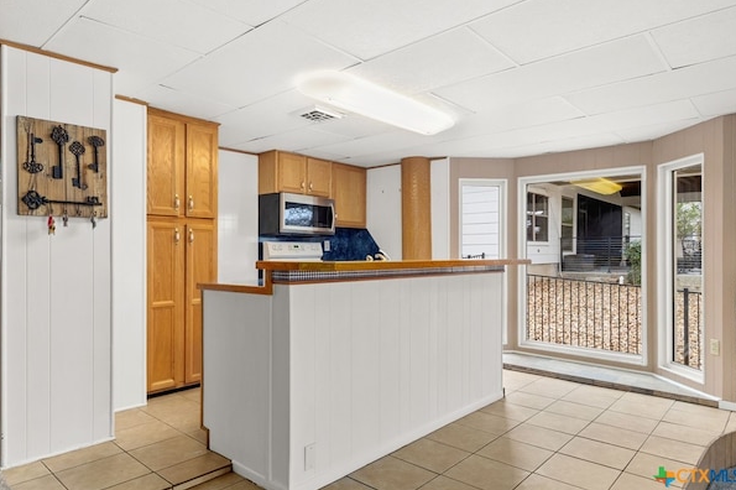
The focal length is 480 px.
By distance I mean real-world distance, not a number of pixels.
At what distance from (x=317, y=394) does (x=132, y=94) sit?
8.06 ft

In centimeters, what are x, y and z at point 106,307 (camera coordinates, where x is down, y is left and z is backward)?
(38, 158, -292)

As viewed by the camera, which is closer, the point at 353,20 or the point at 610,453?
the point at 353,20

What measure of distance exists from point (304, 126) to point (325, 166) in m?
1.49

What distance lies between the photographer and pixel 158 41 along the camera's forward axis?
2504 millimetres

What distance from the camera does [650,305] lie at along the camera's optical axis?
469 cm

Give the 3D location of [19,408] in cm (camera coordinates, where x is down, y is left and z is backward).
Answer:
(88, 188, -259)

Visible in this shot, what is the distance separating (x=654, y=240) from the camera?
4650 mm

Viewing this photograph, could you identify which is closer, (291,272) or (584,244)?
(291,272)

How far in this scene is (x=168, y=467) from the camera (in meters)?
2.62

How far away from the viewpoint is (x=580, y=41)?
2.48 meters

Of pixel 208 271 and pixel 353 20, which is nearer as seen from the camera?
pixel 353 20

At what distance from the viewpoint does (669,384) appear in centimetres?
433

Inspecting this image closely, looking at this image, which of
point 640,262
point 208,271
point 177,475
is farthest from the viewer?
point 640,262

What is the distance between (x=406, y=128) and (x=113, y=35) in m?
2.10

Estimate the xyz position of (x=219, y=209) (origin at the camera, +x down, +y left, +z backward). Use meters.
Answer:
(-0.35, 1.48, -4.80)

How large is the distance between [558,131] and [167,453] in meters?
3.92

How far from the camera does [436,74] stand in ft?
9.68

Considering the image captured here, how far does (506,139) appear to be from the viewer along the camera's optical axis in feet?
15.2

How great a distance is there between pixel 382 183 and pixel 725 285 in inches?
140

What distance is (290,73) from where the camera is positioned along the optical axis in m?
2.93

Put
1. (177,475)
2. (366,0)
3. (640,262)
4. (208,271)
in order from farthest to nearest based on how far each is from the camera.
(640,262) > (208,271) > (177,475) > (366,0)

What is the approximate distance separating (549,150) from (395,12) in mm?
3444
